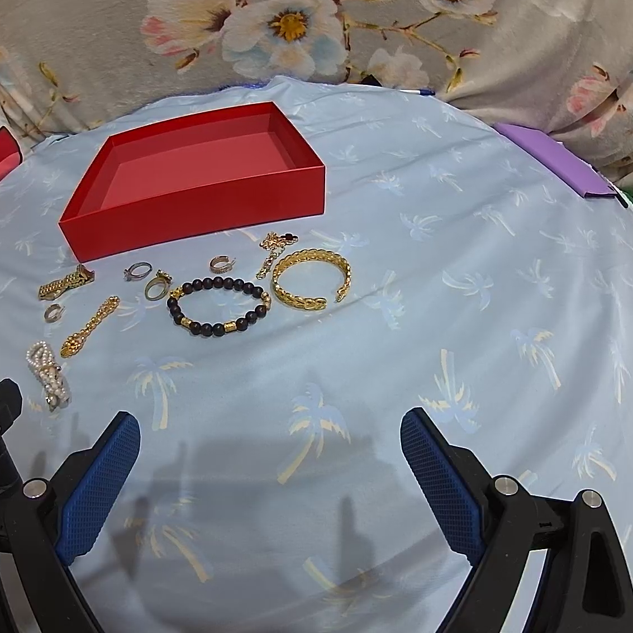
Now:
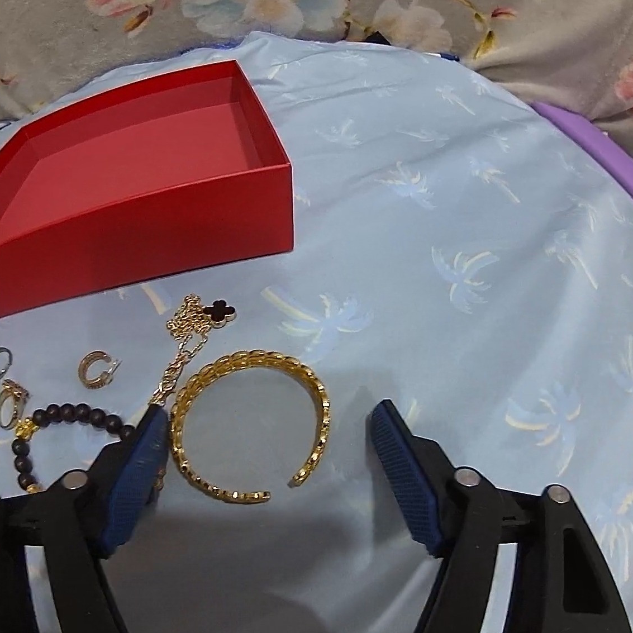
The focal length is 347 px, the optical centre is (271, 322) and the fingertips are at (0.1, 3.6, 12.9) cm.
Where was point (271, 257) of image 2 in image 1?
[310, 217]
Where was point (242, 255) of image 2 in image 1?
[292, 216]
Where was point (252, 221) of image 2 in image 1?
[299, 197]
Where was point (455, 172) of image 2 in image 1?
[419, 175]
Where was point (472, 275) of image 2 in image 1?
[424, 225]
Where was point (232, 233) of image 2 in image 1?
[286, 203]
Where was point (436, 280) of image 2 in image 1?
[402, 227]
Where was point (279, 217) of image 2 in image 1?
[316, 195]
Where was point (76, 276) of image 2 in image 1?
[181, 226]
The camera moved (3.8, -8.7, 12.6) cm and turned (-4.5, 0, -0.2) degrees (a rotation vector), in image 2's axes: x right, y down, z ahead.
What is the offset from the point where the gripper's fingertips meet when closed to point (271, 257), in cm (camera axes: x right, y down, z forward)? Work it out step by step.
Match in image 1: (310, 217)
Lens distortion: too large to triangulate
Depth by eye: about 17.1 cm
Right of the camera = (x - centre x) * depth / focal length = (271 - 271) * 17.1 / 347 = 0.0 cm
Down from the camera = (y - centre y) * depth / focal length = (257 - 322) * 17.1 / 347 = -3.2 cm
From the fingertips = (right, down, depth) - fingertips = (0.0, -3.2, 17.1) - (0.1, 3.6, 12.9) = (-0.1, -6.8, 4.2) cm
Between the fingers? no
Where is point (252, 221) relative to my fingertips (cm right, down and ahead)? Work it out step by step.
Match in image 1: (299, 197)
Lens distortion: too large to triangulate
Depth by eye: about 15.1 cm
Right of the camera = (x - centre x) * depth / focal length = (252 - 271) * 15.1 / 347 = -0.8 cm
Down from the camera = (y - centre y) * depth / focal length = (221 - 322) * 15.1 / 347 = -4.4 cm
From the fingertips = (right, down, depth) - fingertips = (-0.8, -4.4, 15.1) - (0.1, 3.6, 12.9) = (-0.9, -8.0, 2.2) cm
Between the fingers? no
